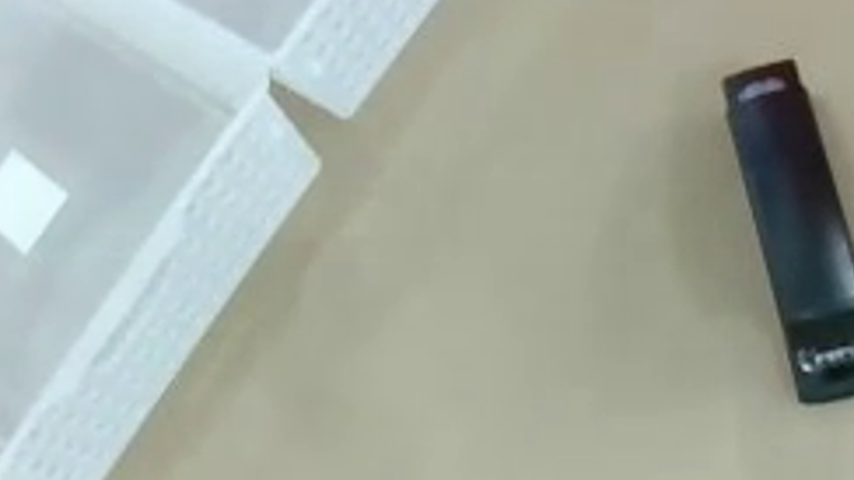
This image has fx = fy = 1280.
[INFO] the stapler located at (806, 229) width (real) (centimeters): 3.0
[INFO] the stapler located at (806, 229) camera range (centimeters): 41.1
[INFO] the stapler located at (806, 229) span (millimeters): 119
